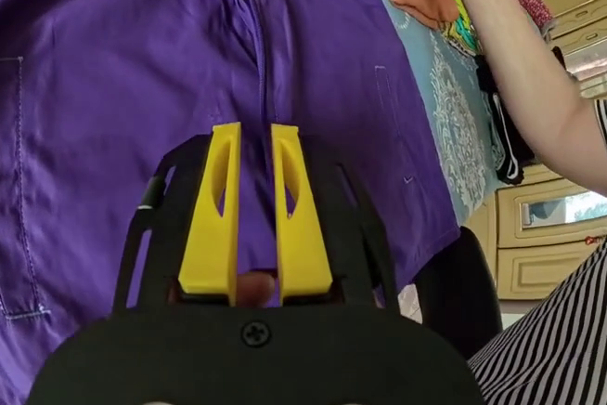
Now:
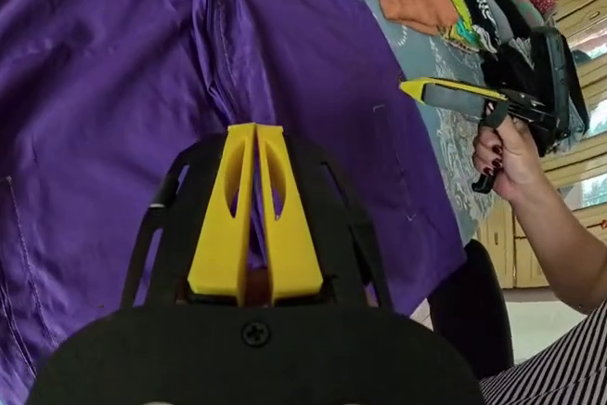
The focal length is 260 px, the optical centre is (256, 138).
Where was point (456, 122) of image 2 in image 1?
[450, 109]
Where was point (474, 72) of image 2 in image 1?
[470, 75]
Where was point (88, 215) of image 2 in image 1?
[96, 104]
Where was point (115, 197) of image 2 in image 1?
[128, 91]
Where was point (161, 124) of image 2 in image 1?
[183, 33]
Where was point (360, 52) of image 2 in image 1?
[367, 20]
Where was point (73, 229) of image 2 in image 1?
[77, 118]
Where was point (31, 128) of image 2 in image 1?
[53, 16]
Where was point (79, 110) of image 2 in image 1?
[105, 7]
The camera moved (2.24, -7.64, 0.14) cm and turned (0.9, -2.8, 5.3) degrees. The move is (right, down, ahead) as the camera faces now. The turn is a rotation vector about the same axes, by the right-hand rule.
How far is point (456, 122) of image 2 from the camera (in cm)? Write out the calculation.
Match in image 1: (450, 109)
Lens distortion: too large to triangulate
Estimated depth ≈ 55.7 cm
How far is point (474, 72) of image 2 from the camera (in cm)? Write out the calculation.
Match in image 1: (470, 75)
Lens distortion: too large to triangulate
Estimated depth ≈ 77.8 cm
